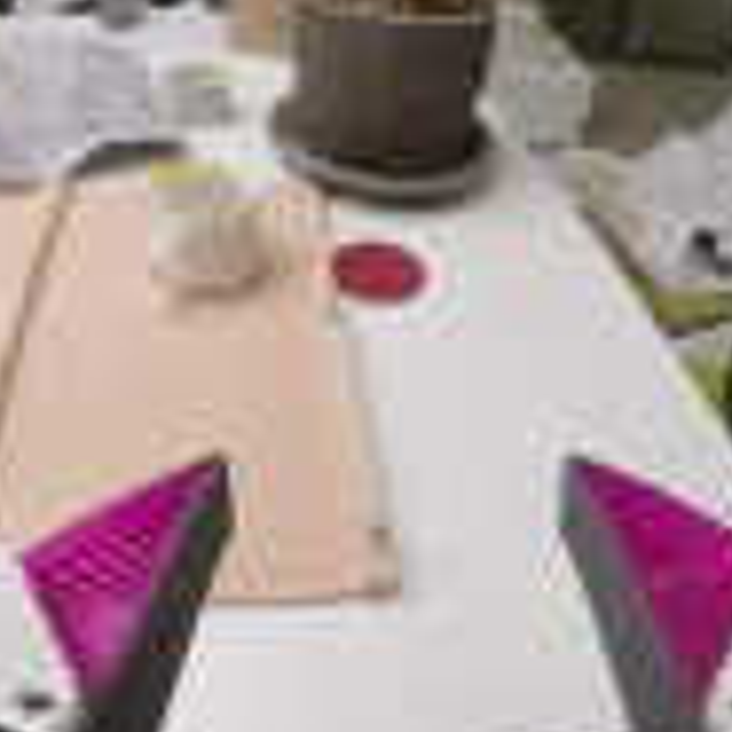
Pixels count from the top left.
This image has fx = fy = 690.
**What's the distance to the small cup @ x=216, y=240 from the camera position?**
It's roughly 54.5 centimeters from the lens.

**Work out how far the white table @ x=389, y=633 is from the camera's viewpoint.**
40.1 centimeters.

**How far back from the lens is the red disc @ x=381, y=271?**
64.1 centimeters.

**Say the depth of the potted plant @ x=397, y=27.**
Its depth is about 59.3 centimeters.

**Is the surface at x=350, y=169 further away from the camera than the surface at x=436, y=326?**
Yes

**Determine whether the surface at x=287, y=373 or the surface at x=499, y=161 is closer to the camera.**
It looks like the surface at x=287, y=373 is nearer.

**camera to the surface at x=90, y=232 distance pls**
Around 63.3 centimeters.

**From the camera's point of view, is the surface at x=106, y=59 or the surface at x=704, y=224 farther away?**
The surface at x=704, y=224.

